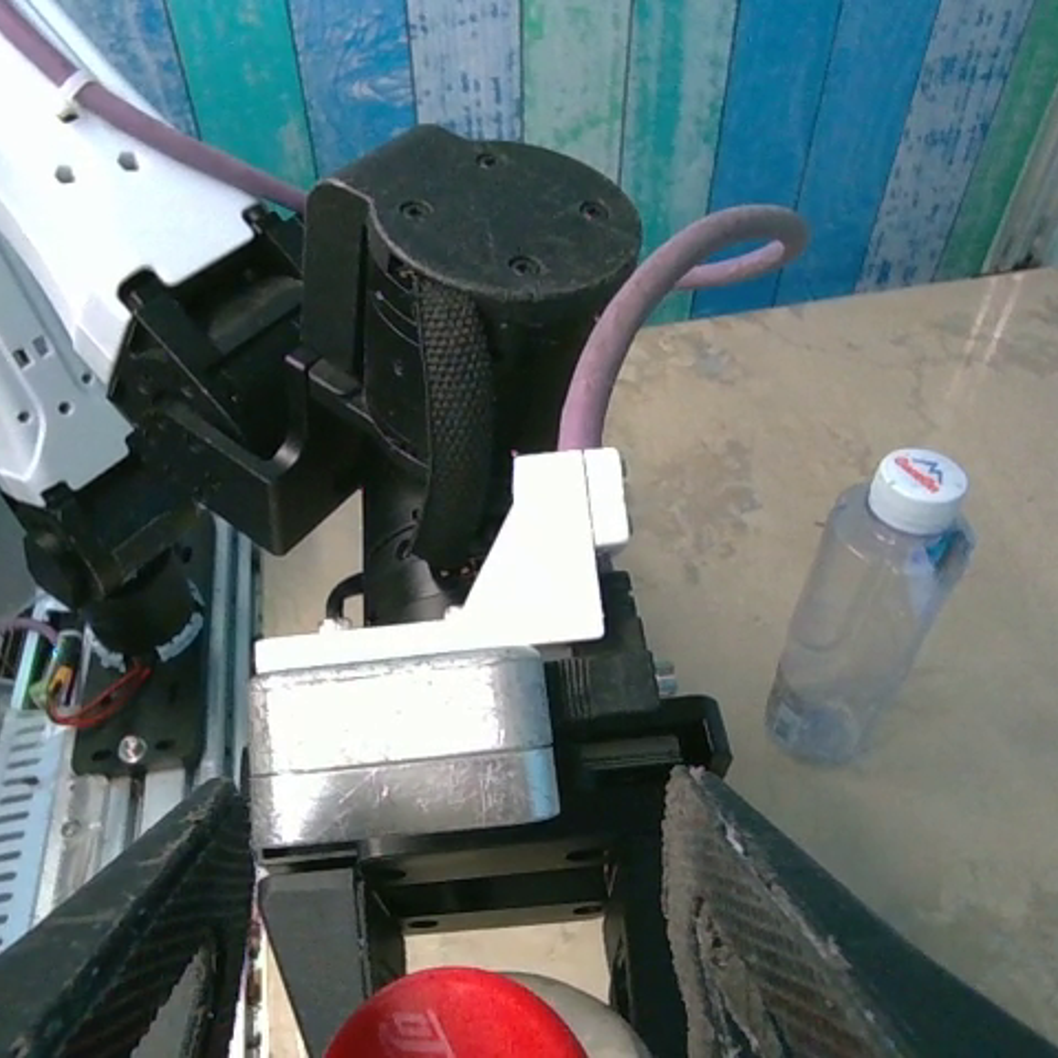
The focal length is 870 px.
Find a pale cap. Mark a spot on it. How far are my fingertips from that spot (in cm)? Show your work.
Where the fingertips would meet: pixel (458, 818), depth ≈ 9.6 cm
Pale cap: pixel (913, 483), depth ≈ 32.7 cm
Ahead = object depth - fingertip depth = 32.7 - 9.6 = 23.1 cm
Right of the fingertips ≈ 17.7 cm
Down from the fingertips ≈ -4.8 cm
Straight-line distance = √(ahead² + right² + down²) = √(23.1² + 17.7² + (-4.8)²) = 29.5 cm
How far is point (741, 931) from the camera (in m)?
0.071
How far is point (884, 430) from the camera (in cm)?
62.0
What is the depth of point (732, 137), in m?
0.698
